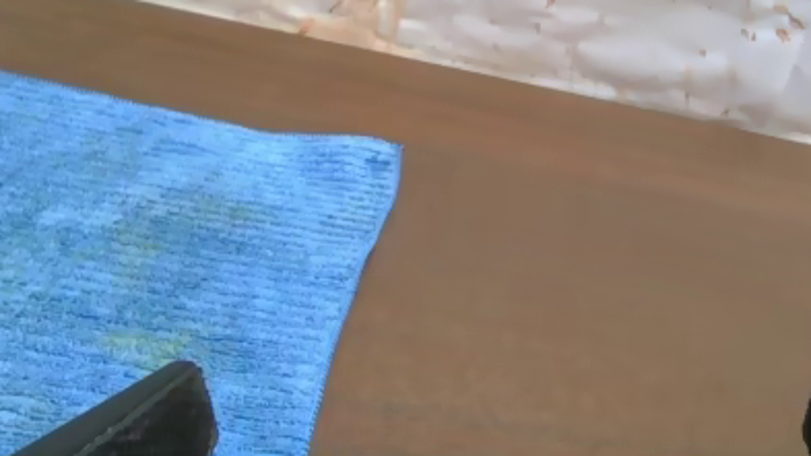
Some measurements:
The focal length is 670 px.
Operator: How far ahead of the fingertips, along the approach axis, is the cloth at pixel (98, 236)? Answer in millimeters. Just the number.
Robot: 198
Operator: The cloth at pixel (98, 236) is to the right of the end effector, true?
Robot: no
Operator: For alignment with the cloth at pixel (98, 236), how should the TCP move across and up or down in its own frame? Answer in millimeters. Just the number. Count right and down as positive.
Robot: [-214, 112]
